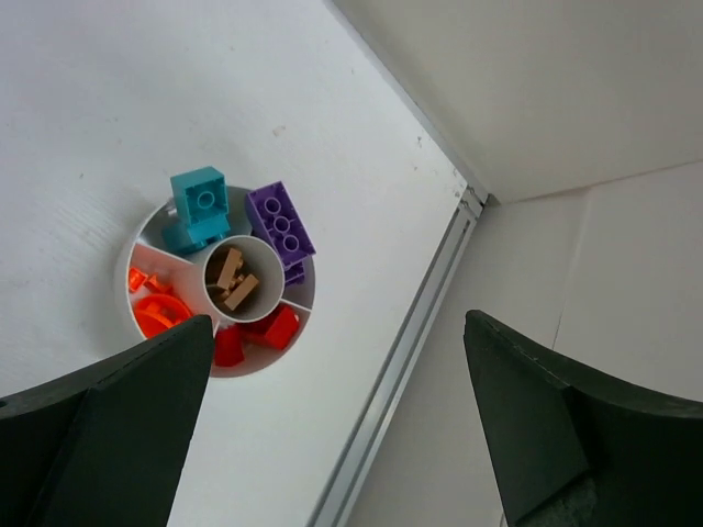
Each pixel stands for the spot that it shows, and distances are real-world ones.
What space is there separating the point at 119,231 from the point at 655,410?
0.393 meters

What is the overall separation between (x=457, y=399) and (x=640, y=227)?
29.6 cm

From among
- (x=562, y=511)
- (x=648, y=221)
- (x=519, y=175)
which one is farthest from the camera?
(x=519, y=175)

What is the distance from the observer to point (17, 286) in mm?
323

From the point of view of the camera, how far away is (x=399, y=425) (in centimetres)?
54.9

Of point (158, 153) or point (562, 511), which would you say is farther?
point (158, 153)

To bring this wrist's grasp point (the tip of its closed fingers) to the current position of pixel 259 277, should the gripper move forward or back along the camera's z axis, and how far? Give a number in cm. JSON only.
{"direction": "forward", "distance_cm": 19.2}

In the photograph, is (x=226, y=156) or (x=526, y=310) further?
(x=526, y=310)

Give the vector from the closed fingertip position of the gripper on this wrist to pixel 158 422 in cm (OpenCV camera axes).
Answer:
(-4.3, 1.9, -4.2)

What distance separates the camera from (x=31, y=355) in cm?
32.5

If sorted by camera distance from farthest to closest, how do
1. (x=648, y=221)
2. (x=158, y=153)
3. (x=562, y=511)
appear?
(x=648, y=221) → (x=158, y=153) → (x=562, y=511)

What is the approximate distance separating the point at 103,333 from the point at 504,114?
20.89 inches

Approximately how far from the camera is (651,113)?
48.5 centimetres

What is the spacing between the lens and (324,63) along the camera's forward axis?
512mm

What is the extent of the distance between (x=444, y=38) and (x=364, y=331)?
14.53 inches

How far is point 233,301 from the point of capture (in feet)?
1.075

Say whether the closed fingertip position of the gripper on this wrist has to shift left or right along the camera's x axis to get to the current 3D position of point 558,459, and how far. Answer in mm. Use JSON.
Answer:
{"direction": "right", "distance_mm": 44}

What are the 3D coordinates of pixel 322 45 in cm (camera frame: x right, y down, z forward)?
(-3.8, -26.3, 51.3)

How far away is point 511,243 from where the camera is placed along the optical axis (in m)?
0.640

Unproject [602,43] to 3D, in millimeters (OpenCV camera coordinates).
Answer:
(260, -234, 449)

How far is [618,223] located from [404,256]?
0.267 metres

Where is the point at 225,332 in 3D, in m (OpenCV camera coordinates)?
(-0.107, 0.055, 0.362)

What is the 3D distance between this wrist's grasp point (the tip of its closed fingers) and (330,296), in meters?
0.344

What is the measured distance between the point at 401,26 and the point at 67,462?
58.5 centimetres

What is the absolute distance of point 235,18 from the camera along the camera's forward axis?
447 millimetres

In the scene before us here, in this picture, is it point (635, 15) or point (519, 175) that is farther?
point (519, 175)

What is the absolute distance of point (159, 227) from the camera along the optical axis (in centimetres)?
31.6
